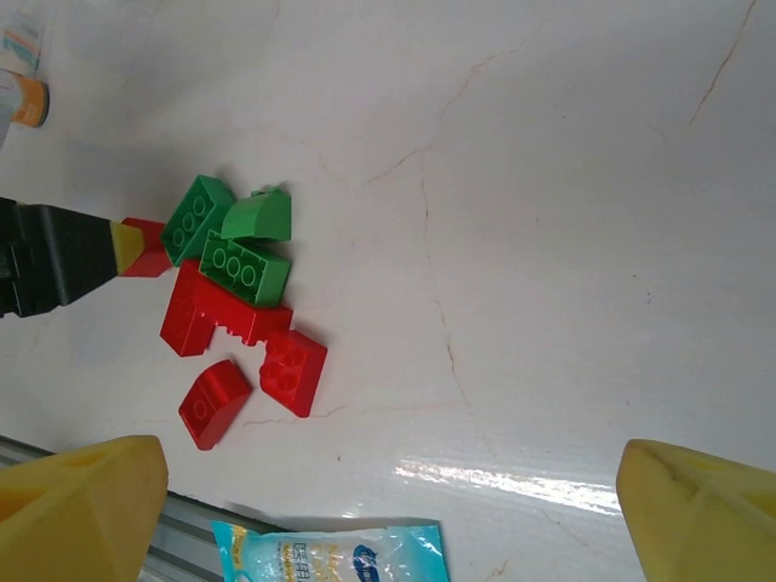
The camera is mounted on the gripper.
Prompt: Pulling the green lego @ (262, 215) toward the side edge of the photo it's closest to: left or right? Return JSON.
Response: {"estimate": "left"}

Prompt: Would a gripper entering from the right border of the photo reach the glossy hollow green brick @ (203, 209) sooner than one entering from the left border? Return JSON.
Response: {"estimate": "no"}

